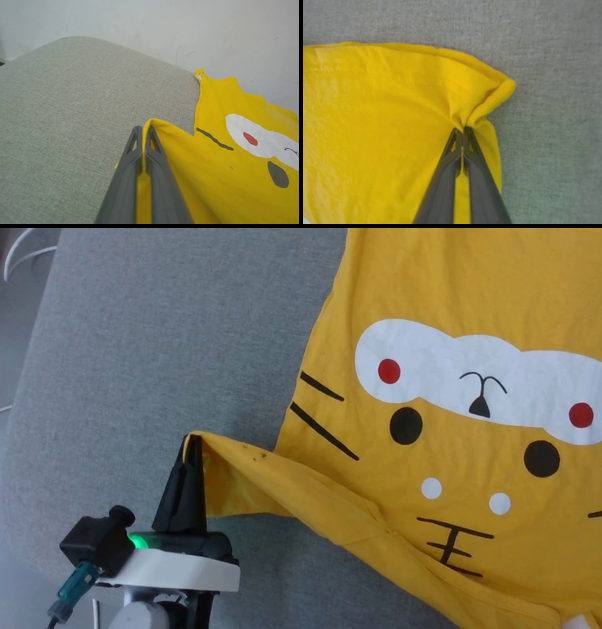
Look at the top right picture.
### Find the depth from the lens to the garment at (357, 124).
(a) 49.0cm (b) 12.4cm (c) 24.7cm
b

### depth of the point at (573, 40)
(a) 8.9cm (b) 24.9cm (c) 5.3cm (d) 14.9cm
a

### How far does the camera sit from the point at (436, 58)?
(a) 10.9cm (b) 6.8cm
a

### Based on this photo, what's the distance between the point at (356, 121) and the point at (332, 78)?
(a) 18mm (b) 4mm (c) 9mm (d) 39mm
d

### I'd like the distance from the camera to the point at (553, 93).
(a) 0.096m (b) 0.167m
a

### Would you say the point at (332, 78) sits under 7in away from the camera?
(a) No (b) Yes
b

